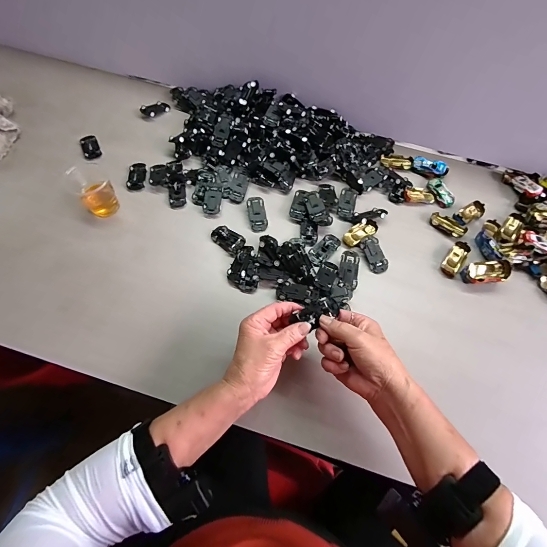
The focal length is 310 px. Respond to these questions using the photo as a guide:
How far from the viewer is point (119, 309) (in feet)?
1.64

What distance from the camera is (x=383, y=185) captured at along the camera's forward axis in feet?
1.87

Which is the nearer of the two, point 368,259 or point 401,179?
point 368,259

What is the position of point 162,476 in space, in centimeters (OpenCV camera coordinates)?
(-11.2, 20.6, 32.7)

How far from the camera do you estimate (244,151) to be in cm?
56.9

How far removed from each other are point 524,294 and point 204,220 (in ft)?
1.81

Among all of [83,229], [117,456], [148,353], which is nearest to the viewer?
[117,456]

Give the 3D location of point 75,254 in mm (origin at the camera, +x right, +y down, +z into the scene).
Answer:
(-331, -33, 525)

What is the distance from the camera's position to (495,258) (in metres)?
0.49

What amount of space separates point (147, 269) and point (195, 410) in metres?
0.27

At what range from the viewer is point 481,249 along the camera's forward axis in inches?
20.19

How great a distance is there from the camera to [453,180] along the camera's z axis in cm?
59.5

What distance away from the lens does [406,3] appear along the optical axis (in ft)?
3.37

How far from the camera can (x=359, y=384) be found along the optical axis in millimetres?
348

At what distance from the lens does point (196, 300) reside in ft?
1.61

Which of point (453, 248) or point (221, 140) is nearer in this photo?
point (453, 248)

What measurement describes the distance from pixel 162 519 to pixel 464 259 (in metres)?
0.54

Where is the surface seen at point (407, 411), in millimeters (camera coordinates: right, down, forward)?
(136, 139, 313)

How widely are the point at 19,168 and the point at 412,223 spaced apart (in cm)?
72.2

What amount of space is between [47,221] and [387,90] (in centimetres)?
125.8

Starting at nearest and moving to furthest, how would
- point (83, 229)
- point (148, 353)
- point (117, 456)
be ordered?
point (117, 456) < point (148, 353) < point (83, 229)

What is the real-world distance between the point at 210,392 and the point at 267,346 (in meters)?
0.08
